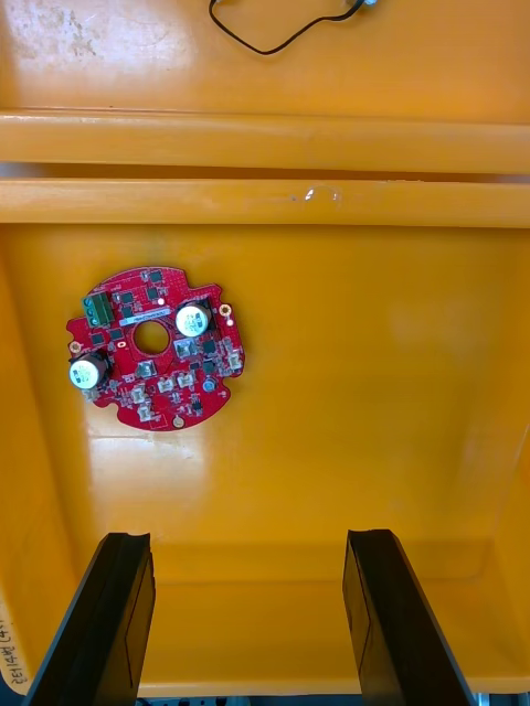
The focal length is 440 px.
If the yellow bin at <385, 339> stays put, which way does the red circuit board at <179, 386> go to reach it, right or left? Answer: right
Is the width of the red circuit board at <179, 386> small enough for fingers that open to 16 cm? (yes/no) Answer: yes
